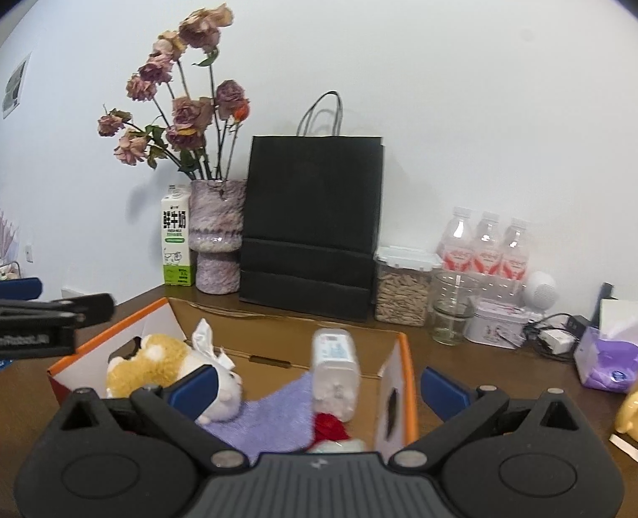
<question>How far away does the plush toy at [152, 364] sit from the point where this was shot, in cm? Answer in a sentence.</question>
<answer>The plush toy at [152, 364] is at a depth of 25.0 centimeters.</answer>
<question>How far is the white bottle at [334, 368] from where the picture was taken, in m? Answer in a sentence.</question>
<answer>The white bottle at [334, 368] has a depth from the camera of 0.261 meters.</answer>
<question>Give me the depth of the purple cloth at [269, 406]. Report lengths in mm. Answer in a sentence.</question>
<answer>The purple cloth at [269, 406] lies at roughly 274 millimeters from the camera.</answer>
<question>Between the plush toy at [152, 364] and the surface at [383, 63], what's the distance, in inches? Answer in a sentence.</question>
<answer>The Euclidean distance from the plush toy at [152, 364] to the surface at [383, 63] measures 26.2 inches.</answer>
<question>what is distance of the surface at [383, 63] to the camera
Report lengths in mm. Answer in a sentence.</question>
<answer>The surface at [383, 63] is at a depth of 558 millimeters.</answer>
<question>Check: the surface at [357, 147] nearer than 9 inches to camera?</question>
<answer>no</answer>
